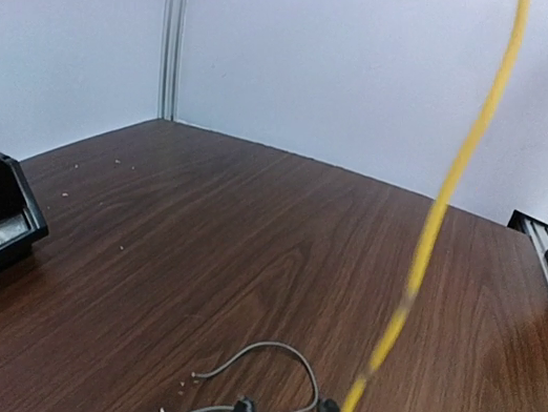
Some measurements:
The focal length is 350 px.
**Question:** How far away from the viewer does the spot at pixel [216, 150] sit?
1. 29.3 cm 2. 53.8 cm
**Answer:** 2

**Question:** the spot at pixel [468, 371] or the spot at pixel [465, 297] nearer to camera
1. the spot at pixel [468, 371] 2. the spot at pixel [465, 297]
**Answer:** 1

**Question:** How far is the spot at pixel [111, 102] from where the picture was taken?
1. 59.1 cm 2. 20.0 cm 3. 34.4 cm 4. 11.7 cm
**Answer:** 1

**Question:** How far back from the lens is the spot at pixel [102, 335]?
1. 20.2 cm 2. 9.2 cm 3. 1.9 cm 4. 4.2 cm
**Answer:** 1

